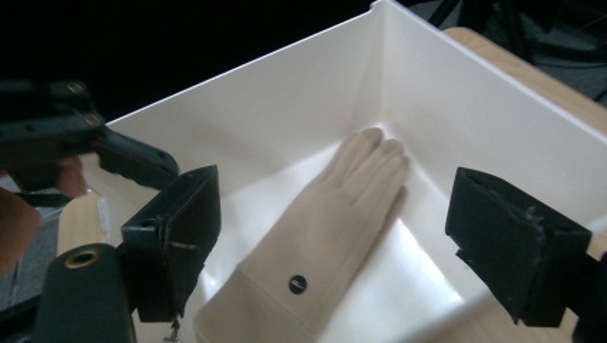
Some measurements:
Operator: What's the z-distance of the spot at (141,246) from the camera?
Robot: About 6.4 centimetres
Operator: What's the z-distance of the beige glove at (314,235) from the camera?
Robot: About 26.7 centimetres
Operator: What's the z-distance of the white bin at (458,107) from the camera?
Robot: About 22.9 centimetres
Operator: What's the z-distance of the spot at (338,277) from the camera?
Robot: About 25.2 centimetres
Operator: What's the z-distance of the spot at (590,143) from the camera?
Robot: About 15.5 centimetres
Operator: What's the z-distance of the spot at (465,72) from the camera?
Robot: About 20.9 centimetres
